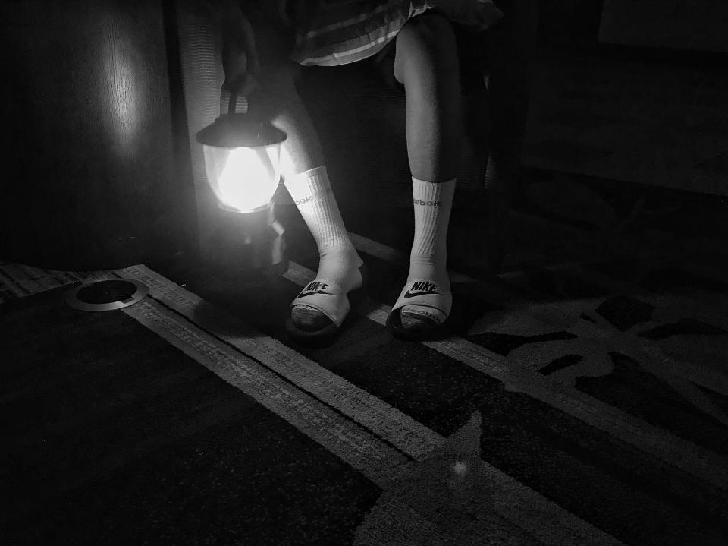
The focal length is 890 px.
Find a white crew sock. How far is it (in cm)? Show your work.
Position in the image: (430, 236)
Opposite edges: (422, 314), (434, 183)
Apparent span = √((434 - 422)² + (314 - 183)²) = 132 px
Physical span ≈ 21.4 cm
Distance = focal length × physical span / apparent span = 890 × 21.4 / 132 = 144.3 cm
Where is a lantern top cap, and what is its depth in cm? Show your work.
Position in the image: (240, 132)
Opposite edges: (198, 132), (287, 135)
Apparent span = √((287 - 198)² + (135 - 132)²) = 89 px
Physical span ≈ 13.8 cm
Distance = focal length × physical span / apparent span = 890 × 13.8 / 89 = 138.0 cm
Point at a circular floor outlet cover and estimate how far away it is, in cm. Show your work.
Position in the image: (107, 295)
Opposite edges: (66, 299), (149, 290)
Apparent span = √((149 - 66)² + (299 - 290)²) = 83 px
Physical span ≈ 14.1 cm
Distance = focal length × physical span / apparent span = 890 × 14.1 / 83 = 151.2 cm
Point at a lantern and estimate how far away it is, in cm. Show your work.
Position in the image: (244, 189)
Opposite edges: (232, 99), (252, 268)
Apparent span = √((252 - 232)² + (268 - 99)²) = 170 px
Physical span ≈ 28.8 cm
Distance = focal length × physical span / apparent span = 890 × 28.8 / 170 = 150.8 cm
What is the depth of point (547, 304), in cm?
151.0
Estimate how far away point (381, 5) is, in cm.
136.2
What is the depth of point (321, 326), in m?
1.383
